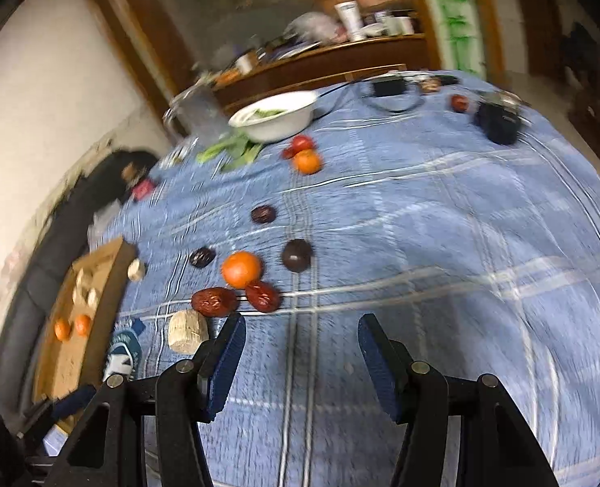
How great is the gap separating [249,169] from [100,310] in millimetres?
284

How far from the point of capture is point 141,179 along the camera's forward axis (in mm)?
456

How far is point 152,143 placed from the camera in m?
1.407

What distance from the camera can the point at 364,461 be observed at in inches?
3.78

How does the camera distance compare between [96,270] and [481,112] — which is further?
[96,270]

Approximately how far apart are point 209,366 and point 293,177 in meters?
0.261

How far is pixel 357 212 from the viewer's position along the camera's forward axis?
0.714 ft

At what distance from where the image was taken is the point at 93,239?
682 mm

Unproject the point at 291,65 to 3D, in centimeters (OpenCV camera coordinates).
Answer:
(-3.3, -66.7, 76.0)

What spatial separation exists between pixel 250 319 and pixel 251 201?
15.2 centimetres

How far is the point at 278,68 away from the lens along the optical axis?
2.567 feet

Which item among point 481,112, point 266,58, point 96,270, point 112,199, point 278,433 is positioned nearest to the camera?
point 278,433

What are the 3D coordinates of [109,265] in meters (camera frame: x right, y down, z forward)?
(-0.328, 0.034, 0.336)

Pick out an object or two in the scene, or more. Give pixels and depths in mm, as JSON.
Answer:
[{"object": "orange", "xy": [241, 269], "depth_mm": 202}, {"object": "block", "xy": [189, 332], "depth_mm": 173}]

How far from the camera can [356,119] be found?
1.157ft

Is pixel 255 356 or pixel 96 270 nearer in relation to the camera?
pixel 255 356

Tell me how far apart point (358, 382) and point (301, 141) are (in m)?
0.292

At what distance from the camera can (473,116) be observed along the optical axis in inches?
10.13
